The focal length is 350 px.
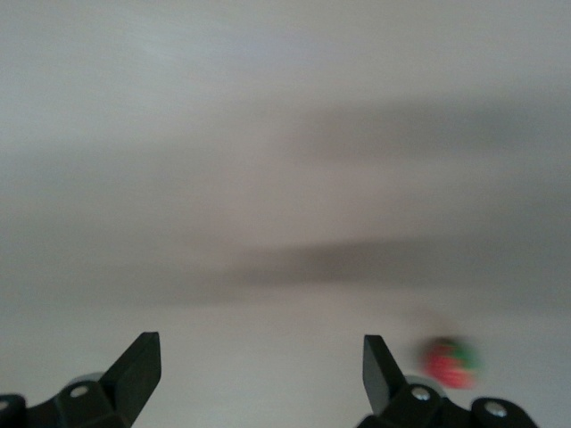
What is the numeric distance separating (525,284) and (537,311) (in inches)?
0.96

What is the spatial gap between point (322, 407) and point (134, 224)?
21.2cm

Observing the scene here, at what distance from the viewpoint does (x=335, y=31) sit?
188 mm

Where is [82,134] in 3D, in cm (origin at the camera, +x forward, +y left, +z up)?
(22.2, 13.3, 5.3)

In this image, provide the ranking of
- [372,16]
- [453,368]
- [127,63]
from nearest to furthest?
[372,16] → [127,63] → [453,368]

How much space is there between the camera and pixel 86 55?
20.5 cm

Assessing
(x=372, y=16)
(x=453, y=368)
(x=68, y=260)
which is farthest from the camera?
(x=68, y=260)

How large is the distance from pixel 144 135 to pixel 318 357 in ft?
0.670

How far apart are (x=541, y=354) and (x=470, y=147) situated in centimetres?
16.7

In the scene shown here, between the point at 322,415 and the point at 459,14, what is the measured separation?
0.303 metres

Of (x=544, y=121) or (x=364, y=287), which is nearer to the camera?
(x=544, y=121)

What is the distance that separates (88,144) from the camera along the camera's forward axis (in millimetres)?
225

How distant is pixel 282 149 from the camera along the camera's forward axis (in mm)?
214

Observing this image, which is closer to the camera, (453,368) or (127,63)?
(127,63)

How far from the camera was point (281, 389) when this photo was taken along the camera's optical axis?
0.933 ft

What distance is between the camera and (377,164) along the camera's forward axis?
211 millimetres

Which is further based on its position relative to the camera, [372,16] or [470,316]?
[470,316]

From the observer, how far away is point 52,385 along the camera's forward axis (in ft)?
1.017

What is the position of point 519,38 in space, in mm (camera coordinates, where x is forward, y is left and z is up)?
(180, -122, 93)

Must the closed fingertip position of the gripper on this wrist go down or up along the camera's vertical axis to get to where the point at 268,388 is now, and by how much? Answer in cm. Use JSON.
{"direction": "down", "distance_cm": 8.4}

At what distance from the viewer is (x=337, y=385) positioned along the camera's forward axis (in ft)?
0.910

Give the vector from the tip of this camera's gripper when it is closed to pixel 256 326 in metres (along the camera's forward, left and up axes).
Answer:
(0.100, 0.013, -0.026)

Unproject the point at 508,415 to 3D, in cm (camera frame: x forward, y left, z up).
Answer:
(9.3, -6.0, -5.4)

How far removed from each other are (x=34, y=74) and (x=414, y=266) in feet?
0.893

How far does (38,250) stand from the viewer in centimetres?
25.8

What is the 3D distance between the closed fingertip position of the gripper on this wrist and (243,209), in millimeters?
94

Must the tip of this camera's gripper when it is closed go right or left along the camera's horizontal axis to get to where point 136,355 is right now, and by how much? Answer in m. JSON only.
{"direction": "left", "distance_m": 0.045}
